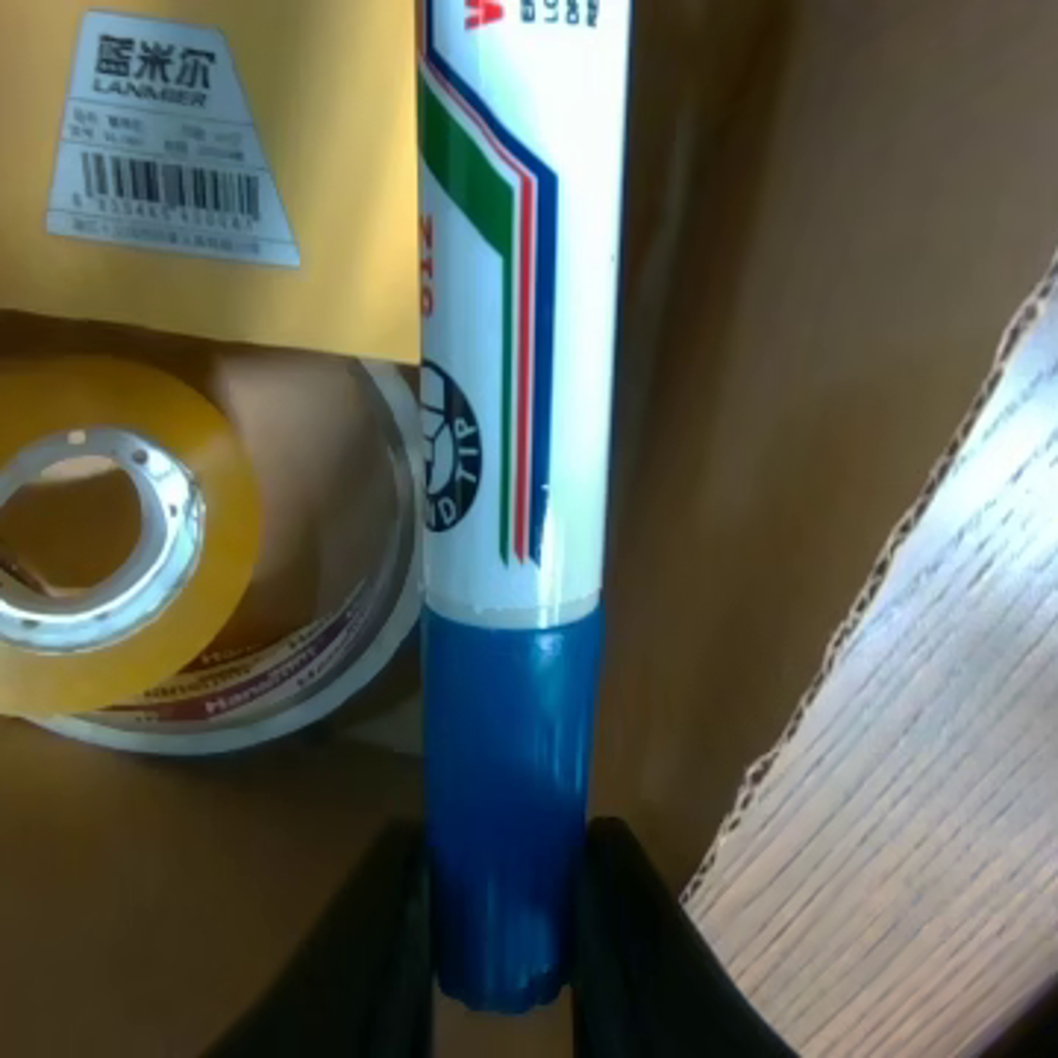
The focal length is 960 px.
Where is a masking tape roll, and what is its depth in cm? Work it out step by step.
Position in the image: (33, 656)
Edge pixels: (61, 362), (61, 712)
Apparent size = 712 - 362 = 350 px
True size ≈ 5.6 cm
Depth = focal length × true size / apparent size = 960 × 5.6 / 350 = 15.4 cm
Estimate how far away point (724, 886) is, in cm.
21.9
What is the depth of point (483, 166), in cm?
6.8
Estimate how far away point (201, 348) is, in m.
0.16
